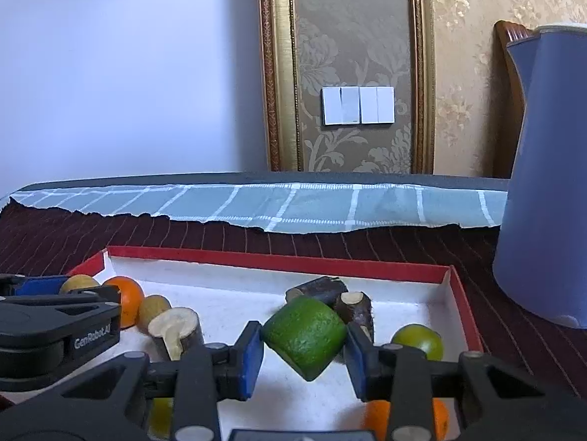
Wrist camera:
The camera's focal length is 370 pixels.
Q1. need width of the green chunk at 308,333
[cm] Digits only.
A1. 2.6

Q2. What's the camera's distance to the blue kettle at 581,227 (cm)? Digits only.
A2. 21.5

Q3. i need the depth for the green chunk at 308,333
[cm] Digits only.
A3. 12.7

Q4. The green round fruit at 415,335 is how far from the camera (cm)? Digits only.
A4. 20.5

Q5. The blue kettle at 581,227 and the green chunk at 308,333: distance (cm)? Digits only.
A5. 22.3

